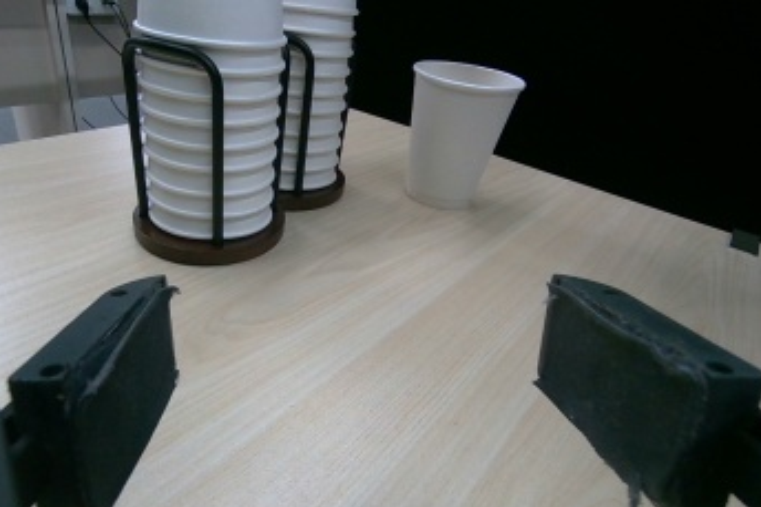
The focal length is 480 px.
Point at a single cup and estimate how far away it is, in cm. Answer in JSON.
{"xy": [459, 133], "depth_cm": 37.7}
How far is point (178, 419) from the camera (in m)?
0.21
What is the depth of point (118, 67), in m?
1.30
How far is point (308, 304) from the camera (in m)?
0.28
